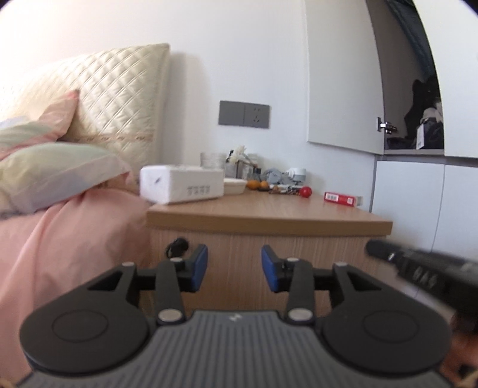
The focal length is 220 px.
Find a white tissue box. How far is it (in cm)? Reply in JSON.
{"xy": [182, 185], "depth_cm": 34.7}
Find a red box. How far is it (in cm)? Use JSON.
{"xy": [343, 198], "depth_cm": 46.6}
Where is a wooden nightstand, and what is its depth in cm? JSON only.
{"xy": [268, 218], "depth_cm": 30.2}
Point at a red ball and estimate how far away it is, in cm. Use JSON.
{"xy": [305, 192], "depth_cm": 54.4}
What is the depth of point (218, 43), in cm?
66.5
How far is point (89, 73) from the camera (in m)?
0.52
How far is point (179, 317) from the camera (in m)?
0.06
